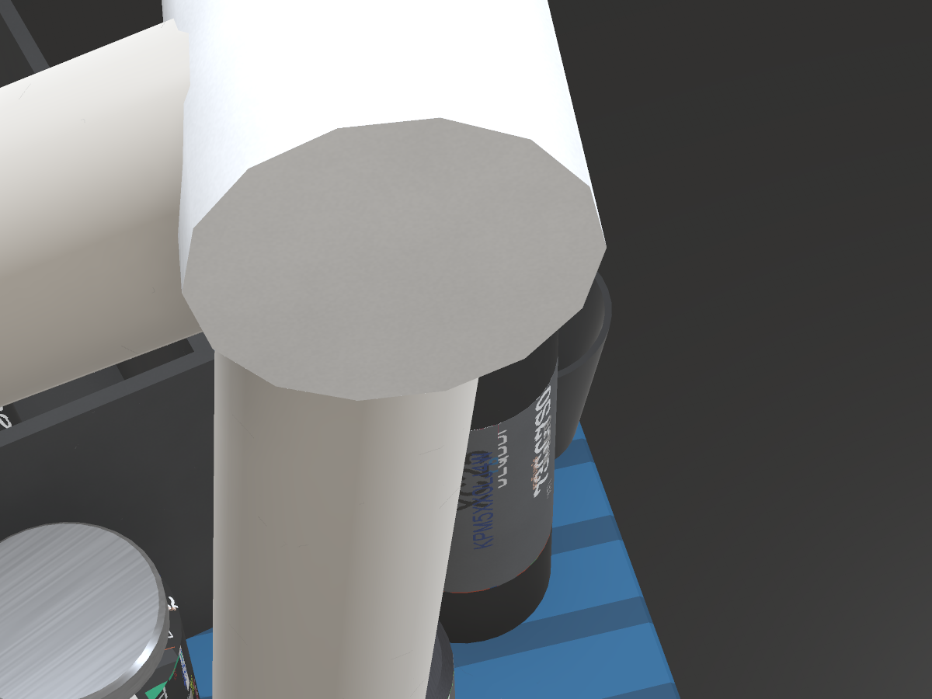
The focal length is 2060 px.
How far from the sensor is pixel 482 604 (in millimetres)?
835

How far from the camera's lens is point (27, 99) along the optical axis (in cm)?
34.5

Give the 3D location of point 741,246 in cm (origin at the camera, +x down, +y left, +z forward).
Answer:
(-11.2, -30.0, 224.6)

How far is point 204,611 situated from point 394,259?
0.55 metres

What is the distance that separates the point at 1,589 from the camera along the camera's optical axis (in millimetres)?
710

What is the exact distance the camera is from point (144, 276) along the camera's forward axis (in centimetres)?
34.0

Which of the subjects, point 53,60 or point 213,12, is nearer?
point 213,12

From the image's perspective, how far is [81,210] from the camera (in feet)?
1.10

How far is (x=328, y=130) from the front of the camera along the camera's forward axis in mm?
305

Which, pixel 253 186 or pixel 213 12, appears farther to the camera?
pixel 213 12

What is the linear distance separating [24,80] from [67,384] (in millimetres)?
599

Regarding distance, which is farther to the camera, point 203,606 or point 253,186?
point 203,606

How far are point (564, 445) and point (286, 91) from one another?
0.61m

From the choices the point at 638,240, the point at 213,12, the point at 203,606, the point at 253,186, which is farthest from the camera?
the point at 638,240

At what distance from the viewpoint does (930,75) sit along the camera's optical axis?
2406mm

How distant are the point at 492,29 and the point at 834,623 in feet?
5.55

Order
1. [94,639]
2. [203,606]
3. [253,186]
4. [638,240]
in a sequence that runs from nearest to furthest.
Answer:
[253,186], [94,639], [203,606], [638,240]

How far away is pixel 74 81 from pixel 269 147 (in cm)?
5.2

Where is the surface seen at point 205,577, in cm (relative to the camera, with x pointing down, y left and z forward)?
(9.2, 10.6, 83.4)

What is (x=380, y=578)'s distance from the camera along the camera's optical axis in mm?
424

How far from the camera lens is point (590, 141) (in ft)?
7.70

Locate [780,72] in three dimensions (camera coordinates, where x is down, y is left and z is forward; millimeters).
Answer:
(-324, -368, 2413)

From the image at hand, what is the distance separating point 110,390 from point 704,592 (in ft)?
4.31
